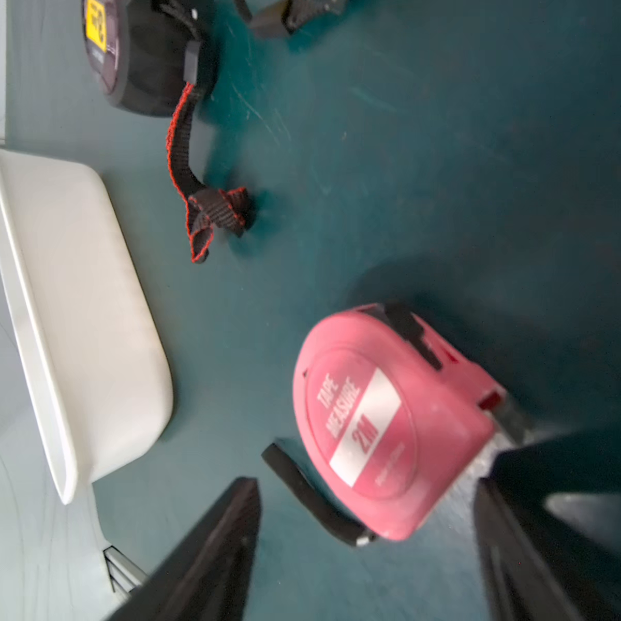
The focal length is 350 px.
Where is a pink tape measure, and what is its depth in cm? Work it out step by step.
Position in the image: (394, 399)
Edges: (318, 323), (453, 482)
Size in pixels = sqrt((453 - 318)^2 + (482 - 323)^2) = 209 px
Physical size: about 5.0 cm
Distance = focal length * physical size / size in pixels = 350 * 5.0 / 209 = 8.4 cm
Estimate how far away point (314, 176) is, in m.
0.132
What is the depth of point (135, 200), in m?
0.255
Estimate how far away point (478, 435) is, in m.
0.072
